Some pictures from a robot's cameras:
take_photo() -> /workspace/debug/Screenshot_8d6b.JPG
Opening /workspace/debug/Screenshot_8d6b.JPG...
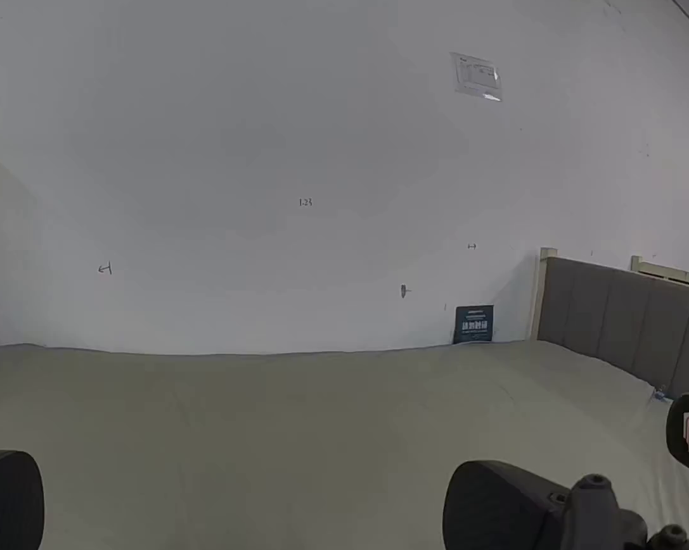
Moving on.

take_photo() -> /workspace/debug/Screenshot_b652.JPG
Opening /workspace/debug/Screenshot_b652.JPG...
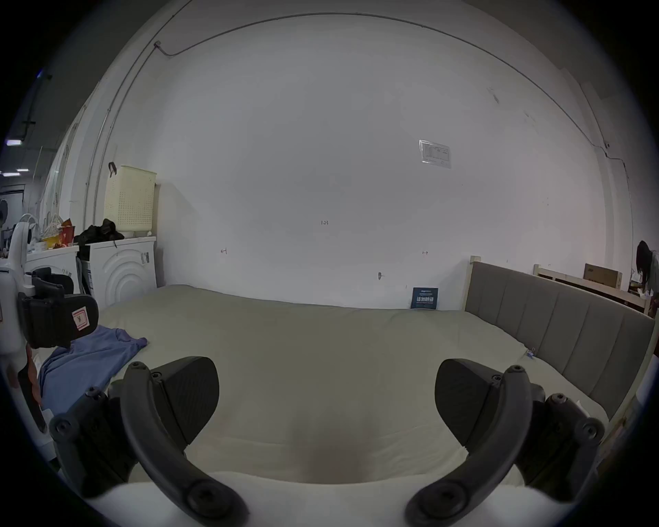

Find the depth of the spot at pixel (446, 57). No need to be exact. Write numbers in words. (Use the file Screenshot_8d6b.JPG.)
One hundred sixteen centimetres.
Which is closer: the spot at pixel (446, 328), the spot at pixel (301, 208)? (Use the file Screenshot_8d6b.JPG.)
The spot at pixel (301, 208).
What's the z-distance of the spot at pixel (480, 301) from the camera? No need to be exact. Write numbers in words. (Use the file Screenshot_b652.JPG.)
Eighty-six centimetres.
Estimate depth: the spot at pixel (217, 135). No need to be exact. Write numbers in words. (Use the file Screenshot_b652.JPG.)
One hundred two centimetres.
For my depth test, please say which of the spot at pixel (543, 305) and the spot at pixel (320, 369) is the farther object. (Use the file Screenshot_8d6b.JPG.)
The spot at pixel (543, 305).
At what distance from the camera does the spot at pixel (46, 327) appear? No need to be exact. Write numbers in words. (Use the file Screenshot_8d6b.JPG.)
Ninety centimetres.
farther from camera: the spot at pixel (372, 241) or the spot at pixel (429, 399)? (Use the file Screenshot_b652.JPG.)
The spot at pixel (372, 241).
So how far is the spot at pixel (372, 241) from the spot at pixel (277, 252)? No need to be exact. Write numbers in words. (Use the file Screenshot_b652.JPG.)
Fifty-five centimetres.
